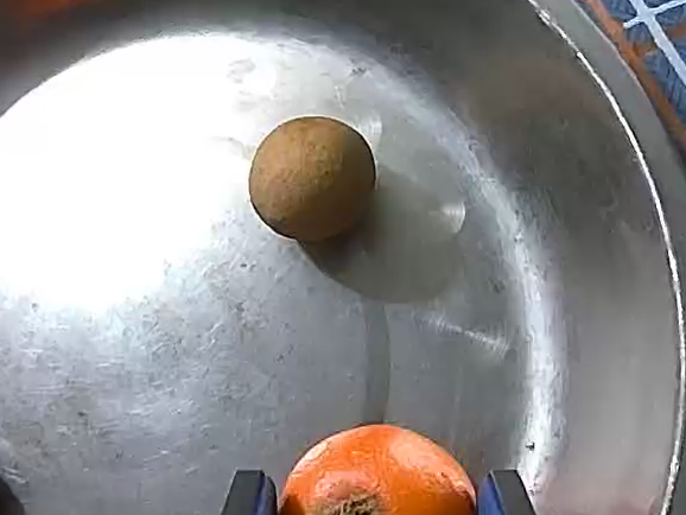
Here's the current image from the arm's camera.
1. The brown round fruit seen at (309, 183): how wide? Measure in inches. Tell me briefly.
Best guess: 1.0 in.
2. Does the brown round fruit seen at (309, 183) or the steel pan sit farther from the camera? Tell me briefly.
I'd go with the steel pan.
